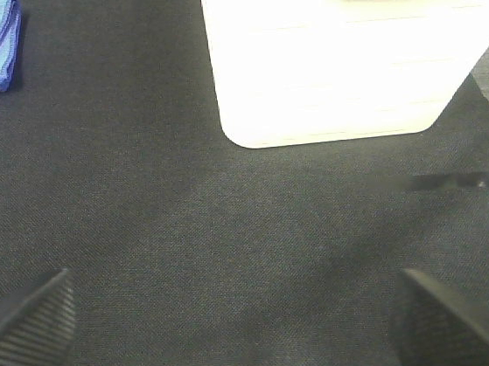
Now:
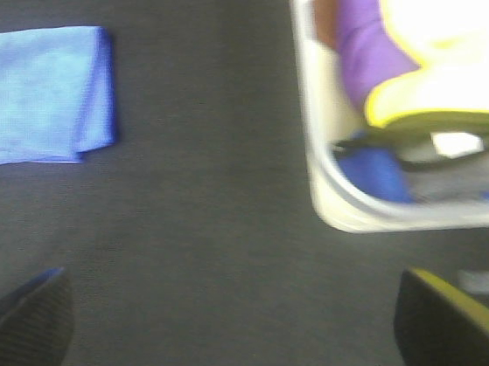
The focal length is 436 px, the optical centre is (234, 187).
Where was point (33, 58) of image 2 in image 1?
out of view
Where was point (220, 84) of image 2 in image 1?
[128, 46]
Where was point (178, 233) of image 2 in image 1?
[71, 159]
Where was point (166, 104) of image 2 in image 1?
[73, 59]
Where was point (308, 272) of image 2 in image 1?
[211, 185]
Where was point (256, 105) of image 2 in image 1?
[162, 60]
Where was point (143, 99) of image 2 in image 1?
[50, 56]
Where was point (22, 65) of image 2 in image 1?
out of view
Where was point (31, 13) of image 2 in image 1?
out of view
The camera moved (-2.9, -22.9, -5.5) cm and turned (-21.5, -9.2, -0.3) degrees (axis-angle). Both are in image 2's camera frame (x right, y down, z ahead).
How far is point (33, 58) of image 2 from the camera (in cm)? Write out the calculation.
Same point in image 1: out of view, so can't triangulate
Depth ≈ 50.6 cm
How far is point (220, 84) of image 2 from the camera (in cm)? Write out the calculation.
Same point in image 1: (128, 46)
Lens distortion: small
With the camera's turn undone = (128, 46) rotated by (21.5, 9.2, 0.3) degrees = (187, -164)
Parallax in y = -164 - 84 = -248 px
Pixels from centre = -164 - 187 = -351 px
Depth = (focal length · move down - pixels from centre · move ahead) / parallax = (436 · (-22.9) - (-351) · (-5.5)) / (-248) = (-9984.4 - 1930.5) / (-248) = -11914.9 / (-248) = 48.0 cm
